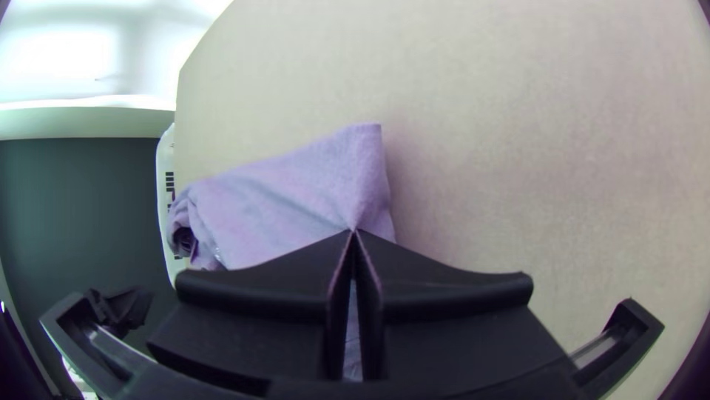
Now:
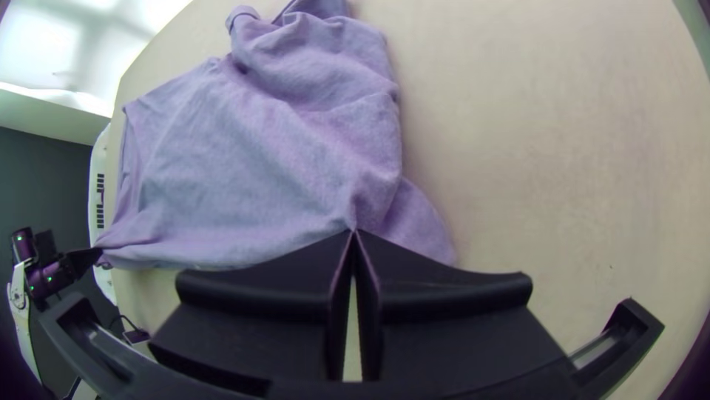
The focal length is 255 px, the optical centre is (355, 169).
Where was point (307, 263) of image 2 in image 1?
on the gripper
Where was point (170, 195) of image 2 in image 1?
hidden
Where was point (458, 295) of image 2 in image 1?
on the gripper
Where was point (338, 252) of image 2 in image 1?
on the gripper
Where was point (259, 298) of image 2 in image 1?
on the gripper
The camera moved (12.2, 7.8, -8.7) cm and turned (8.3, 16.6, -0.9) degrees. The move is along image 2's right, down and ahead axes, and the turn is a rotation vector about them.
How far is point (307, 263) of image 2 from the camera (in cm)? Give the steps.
In image 1: it moves with the camera, so can't triangulate
Depth by eye ~ 6.1 cm
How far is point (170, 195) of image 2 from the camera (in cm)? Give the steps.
In image 1: hidden, so can't triangulate
Depth by eye ~ 20.8 cm
